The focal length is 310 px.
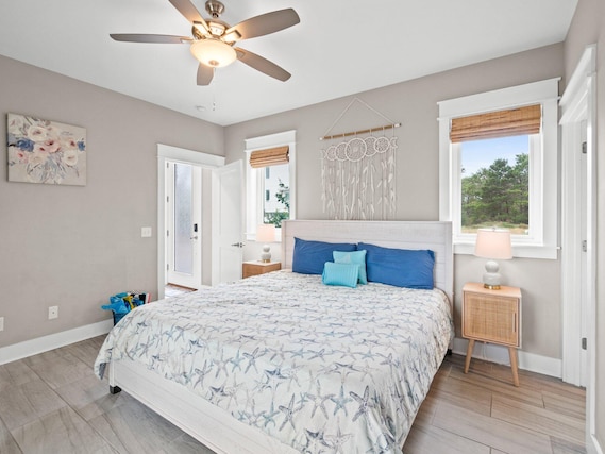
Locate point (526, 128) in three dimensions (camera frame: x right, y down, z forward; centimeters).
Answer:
(192, -85, 266)

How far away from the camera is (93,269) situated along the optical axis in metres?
3.34

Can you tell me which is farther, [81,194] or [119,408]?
[81,194]

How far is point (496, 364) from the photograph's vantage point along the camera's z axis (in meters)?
2.76

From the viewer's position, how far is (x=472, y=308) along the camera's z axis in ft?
8.42

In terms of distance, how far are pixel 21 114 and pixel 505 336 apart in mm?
4603

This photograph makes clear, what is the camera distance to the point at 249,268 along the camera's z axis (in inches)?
159

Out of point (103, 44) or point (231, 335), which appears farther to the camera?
point (103, 44)

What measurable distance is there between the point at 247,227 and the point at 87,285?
2.07 m

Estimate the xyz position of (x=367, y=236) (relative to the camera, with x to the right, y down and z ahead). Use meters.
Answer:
(0.70, 0.10, 3.36)

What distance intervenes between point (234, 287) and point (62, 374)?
61.3 inches

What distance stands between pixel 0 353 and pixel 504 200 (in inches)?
186

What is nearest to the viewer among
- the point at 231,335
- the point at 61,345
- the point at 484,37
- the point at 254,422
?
the point at 254,422

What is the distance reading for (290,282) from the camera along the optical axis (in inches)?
119

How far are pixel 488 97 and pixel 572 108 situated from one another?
0.71 meters

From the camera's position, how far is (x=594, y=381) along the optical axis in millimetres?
1662

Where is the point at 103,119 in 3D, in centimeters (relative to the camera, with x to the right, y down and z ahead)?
(-221, -119, 339)

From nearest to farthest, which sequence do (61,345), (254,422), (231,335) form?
(254,422) → (231,335) → (61,345)

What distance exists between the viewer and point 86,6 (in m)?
2.09

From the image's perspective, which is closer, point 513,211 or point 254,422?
point 254,422

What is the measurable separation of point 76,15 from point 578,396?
4.55 m

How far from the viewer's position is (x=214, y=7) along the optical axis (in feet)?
6.68

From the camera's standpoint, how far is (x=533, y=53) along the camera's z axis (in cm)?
265
